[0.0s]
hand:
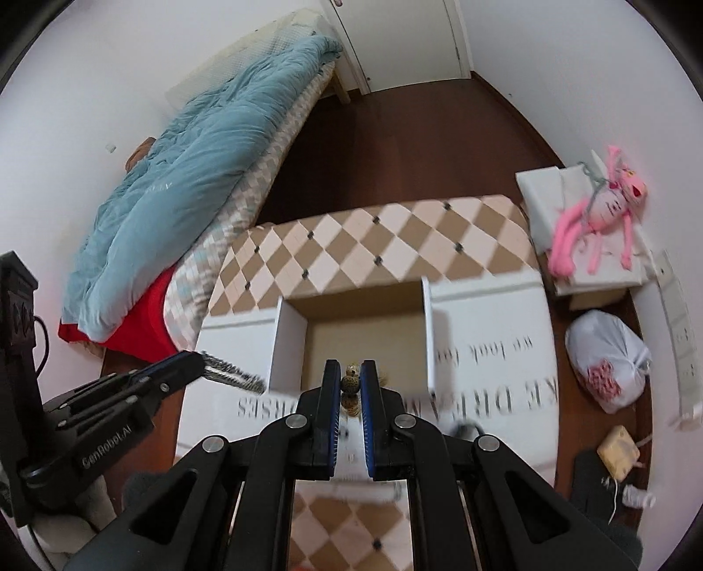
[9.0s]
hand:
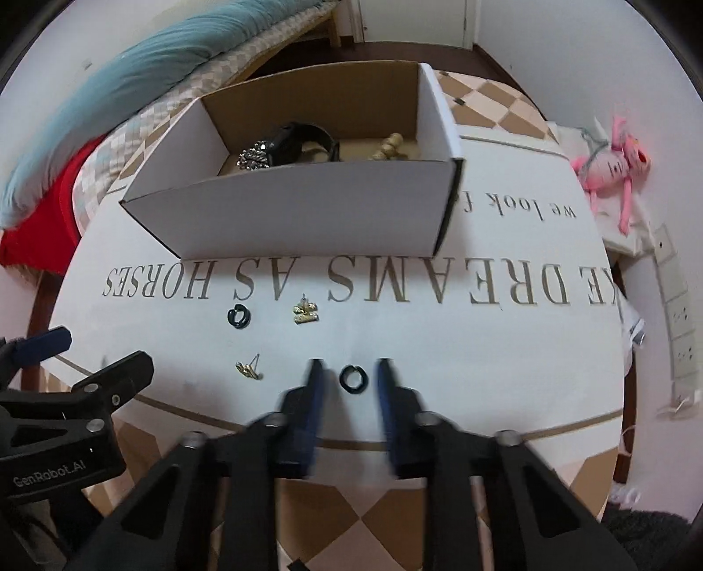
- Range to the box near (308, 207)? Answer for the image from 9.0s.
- Roughly 11.8 centimeters from the viewpoint.
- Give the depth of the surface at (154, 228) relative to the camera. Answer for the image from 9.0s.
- The camera is 13.4 centimeters from the surface at (154, 228).
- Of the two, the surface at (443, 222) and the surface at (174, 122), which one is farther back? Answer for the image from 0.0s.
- The surface at (174, 122) sits farther back.
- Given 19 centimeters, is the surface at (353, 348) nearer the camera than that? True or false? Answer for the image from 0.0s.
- False.
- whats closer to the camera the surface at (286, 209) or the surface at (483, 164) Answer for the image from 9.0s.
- The closer one is the surface at (286, 209).
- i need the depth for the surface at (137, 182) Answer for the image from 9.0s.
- Roughly 11.7 centimeters.
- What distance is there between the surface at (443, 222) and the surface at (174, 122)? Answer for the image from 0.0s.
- Best guess: 209.3 centimeters.
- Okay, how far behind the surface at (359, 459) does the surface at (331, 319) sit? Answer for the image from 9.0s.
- Close to 2.9 centimeters.
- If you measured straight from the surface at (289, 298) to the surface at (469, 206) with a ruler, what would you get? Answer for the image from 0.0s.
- About 31.3 centimeters, straight-line.
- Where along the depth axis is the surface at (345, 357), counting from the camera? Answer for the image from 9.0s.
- The camera is 13.5 centimeters from the surface at (345, 357).
